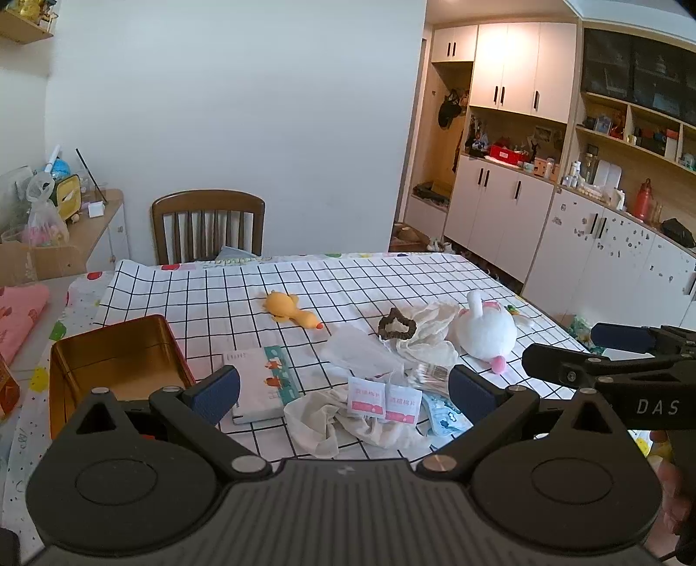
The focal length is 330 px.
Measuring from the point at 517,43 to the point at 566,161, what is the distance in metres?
1.075

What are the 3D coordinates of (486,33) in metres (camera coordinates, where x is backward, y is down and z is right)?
(-1.965, -2.235, 1.237)

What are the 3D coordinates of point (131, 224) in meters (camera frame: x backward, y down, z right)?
(-1.111, -0.269, -0.877)

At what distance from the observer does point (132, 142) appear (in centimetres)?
95.7

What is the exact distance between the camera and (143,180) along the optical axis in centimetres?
105.6

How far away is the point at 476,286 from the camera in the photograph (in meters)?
0.766

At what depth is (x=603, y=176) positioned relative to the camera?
1704mm

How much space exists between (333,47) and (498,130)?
79.74 inches

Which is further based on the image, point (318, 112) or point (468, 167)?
point (468, 167)

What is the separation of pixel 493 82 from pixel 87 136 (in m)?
2.785

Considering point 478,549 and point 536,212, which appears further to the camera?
point 536,212

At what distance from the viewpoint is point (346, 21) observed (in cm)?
105.2

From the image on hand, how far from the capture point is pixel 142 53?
0.793 meters

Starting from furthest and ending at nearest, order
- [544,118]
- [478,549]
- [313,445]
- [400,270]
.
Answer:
[544,118], [400,270], [313,445], [478,549]

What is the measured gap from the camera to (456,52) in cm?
233.3

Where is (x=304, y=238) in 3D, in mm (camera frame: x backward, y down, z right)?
(-1514, -244, -188)

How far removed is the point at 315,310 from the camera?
23.22 inches

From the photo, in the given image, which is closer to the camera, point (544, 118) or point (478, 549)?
point (478, 549)

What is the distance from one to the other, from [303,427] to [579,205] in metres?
2.265

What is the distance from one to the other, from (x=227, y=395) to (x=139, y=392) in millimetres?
338

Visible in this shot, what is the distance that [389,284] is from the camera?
717 millimetres

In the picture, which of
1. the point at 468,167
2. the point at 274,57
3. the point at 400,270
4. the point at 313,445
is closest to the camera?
the point at 313,445

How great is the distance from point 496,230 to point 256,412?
2.548 meters
